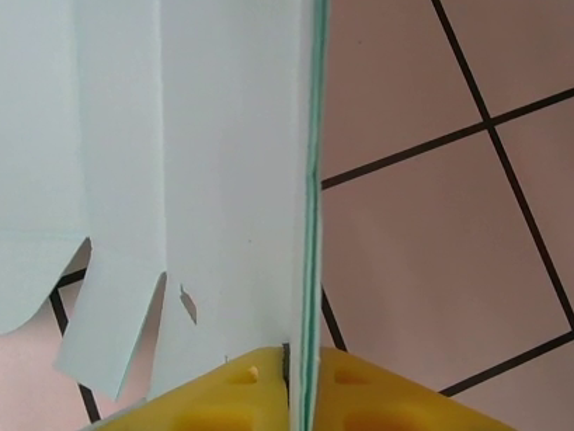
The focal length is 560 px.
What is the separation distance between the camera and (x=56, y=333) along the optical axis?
221 mm

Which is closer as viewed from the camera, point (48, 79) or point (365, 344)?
point (48, 79)

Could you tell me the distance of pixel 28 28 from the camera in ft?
0.604

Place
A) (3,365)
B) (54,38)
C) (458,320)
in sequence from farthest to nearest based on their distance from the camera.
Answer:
(458,320), (3,365), (54,38)

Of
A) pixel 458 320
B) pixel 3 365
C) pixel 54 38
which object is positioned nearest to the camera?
pixel 54 38

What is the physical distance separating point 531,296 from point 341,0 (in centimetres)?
15.7

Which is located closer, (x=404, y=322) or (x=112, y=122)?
(x=112, y=122)

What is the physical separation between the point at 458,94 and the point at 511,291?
0.090 meters

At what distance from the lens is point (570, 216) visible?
25.0cm

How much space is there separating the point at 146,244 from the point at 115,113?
1.84 inches

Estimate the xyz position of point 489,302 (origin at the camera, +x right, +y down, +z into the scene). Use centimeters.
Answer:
(8.7, 3.7, 24.2)

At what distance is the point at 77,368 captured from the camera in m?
0.196

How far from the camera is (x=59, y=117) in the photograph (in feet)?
0.635

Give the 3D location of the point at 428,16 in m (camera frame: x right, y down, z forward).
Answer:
(0.066, -0.093, 0.251)

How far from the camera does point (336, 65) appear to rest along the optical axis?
9.63 inches

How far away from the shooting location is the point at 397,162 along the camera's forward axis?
243 mm

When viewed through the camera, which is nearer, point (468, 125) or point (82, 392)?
point (82, 392)

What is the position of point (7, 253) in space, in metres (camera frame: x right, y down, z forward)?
(-0.104, 0.014, 0.206)

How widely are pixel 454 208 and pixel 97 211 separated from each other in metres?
0.148

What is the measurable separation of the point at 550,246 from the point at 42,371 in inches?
8.64

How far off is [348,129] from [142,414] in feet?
0.615

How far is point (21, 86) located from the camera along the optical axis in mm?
190

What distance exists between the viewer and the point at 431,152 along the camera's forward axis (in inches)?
9.66
